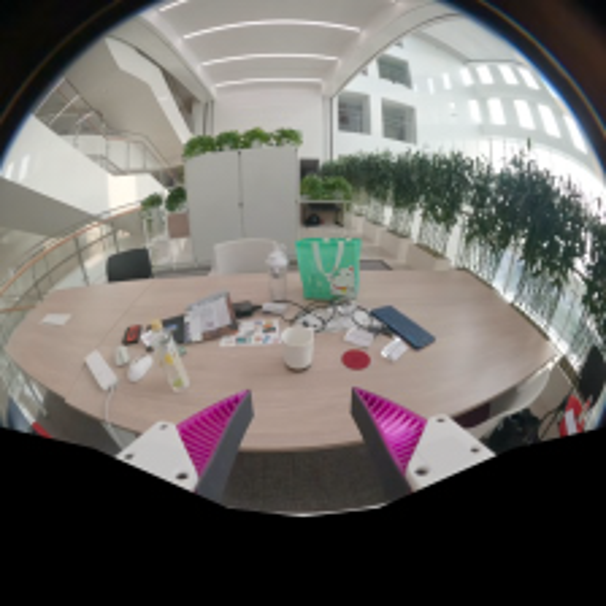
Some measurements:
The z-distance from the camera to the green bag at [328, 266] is 1.0 metres.
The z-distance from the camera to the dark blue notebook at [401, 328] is 0.8 metres.
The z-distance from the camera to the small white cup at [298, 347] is 0.6 metres.
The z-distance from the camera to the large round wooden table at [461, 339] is 0.8 metres.
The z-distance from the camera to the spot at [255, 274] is 1.3 metres.
